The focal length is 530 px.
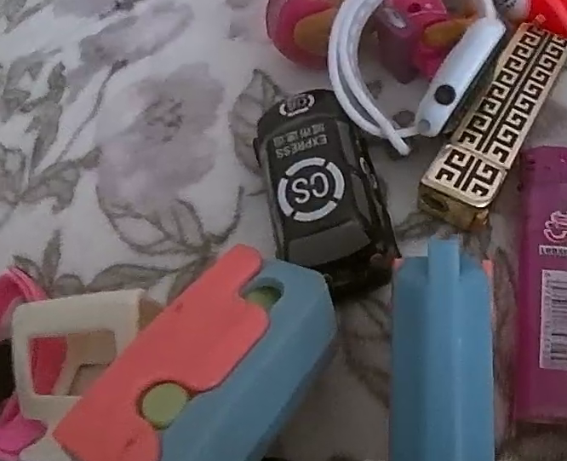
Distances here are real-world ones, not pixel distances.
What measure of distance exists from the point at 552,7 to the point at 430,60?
0.05 metres

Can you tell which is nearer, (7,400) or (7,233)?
(7,400)

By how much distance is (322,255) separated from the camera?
0.13 metres

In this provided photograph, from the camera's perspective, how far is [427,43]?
0.535 ft

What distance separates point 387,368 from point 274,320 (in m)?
0.04

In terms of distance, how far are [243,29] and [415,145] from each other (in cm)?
10.7

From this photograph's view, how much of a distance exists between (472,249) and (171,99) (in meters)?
0.14

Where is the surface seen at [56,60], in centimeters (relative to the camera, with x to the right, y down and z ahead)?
(-13.2, -9.8, 26.7)

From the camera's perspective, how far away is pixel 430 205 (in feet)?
0.48

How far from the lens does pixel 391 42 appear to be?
0.555ft

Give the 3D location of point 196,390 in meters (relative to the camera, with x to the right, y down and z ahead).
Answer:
(-0.019, 0.031, 0.103)

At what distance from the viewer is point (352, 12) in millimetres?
146

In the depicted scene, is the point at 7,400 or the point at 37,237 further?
the point at 37,237

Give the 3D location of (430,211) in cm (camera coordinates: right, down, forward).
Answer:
(4.3, -0.6, 15.0)

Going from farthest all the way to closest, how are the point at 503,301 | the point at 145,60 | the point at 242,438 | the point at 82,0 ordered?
the point at 82,0
the point at 145,60
the point at 503,301
the point at 242,438

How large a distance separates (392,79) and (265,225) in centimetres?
7.1

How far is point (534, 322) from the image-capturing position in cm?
11.7

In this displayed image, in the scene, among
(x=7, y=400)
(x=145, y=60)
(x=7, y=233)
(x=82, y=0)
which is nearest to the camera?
(x=7, y=400)

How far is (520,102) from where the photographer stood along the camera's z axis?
146 millimetres

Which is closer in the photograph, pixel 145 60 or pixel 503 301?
pixel 503 301

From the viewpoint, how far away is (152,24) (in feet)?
0.83

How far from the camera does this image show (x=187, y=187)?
0.19m

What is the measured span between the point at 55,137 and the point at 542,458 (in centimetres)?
23.6
